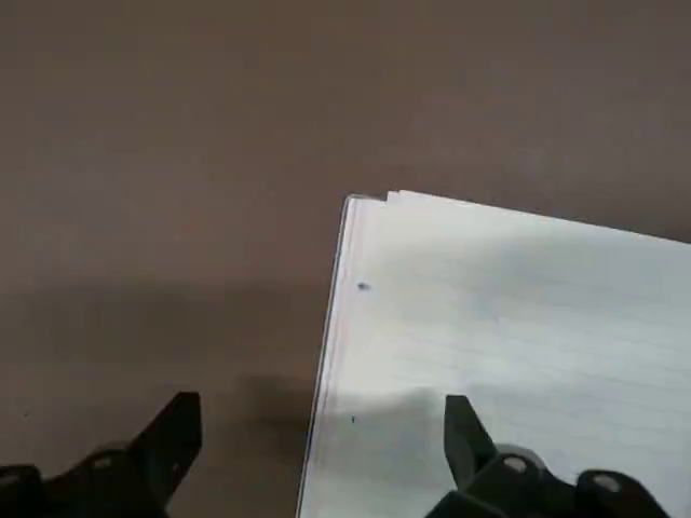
Estimate the camera's range to pixel [50, 65].
=> Relative to the camera, pixel [50, 65] sits at a depth of 6.7 inches.
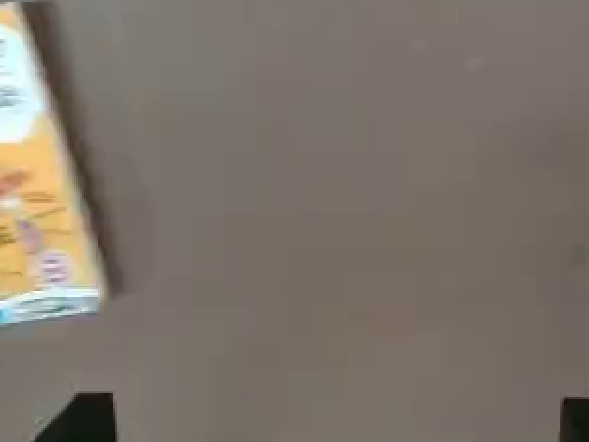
Estimate the camera's range to pixel [67, 81].
=> Relative to the camera, pixel [67, 81] sits at a depth of 23.1 inches.
